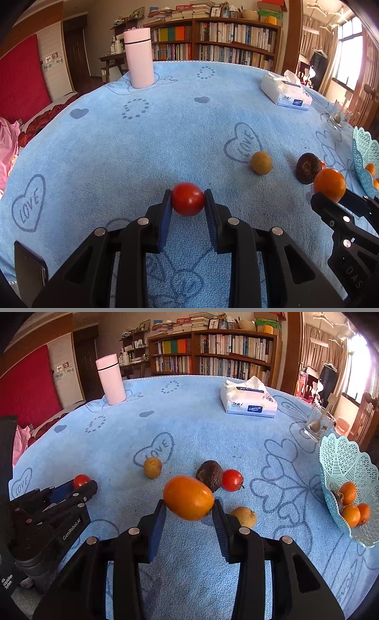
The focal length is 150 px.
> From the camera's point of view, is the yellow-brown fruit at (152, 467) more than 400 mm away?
no
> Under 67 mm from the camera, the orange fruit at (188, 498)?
no
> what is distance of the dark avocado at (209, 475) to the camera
156 mm
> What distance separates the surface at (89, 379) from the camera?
2661 mm
